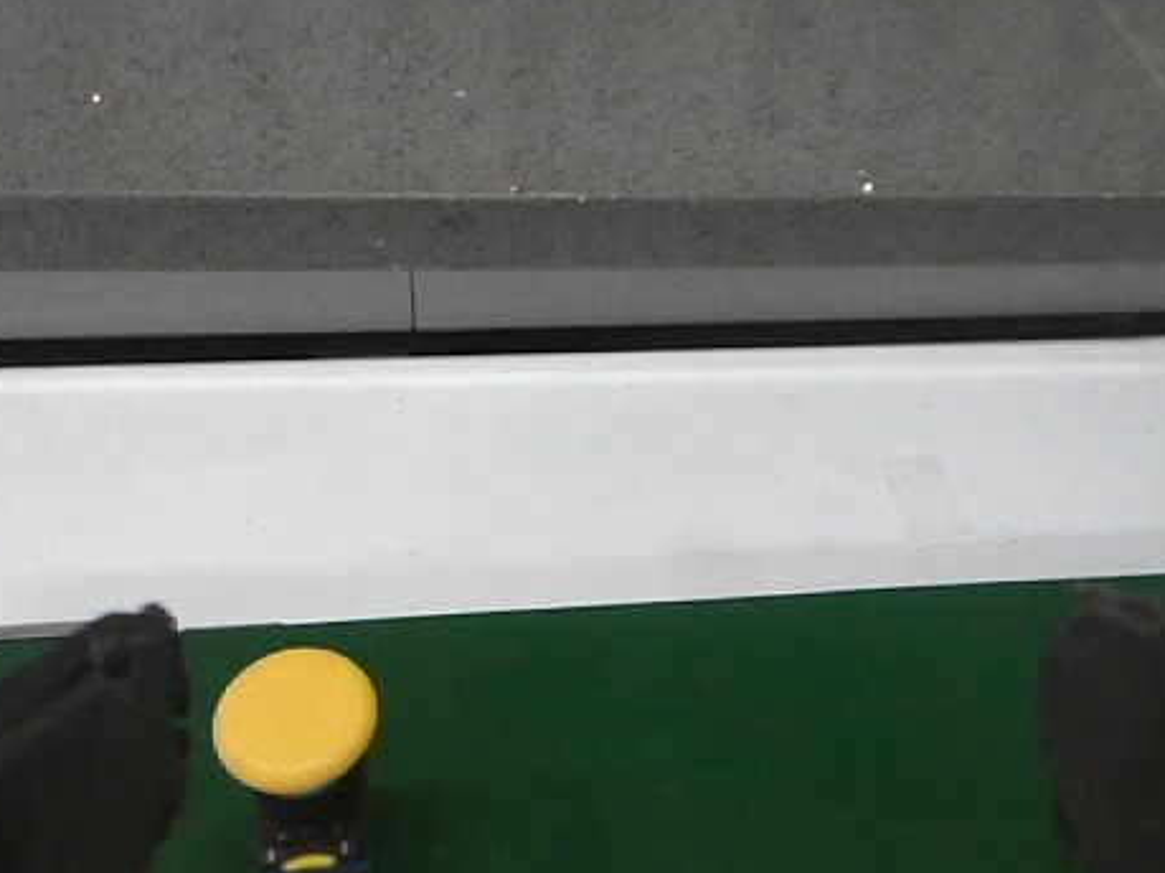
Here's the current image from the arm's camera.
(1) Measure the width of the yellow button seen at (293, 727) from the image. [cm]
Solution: 3.8
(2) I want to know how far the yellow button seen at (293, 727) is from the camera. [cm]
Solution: 30.1
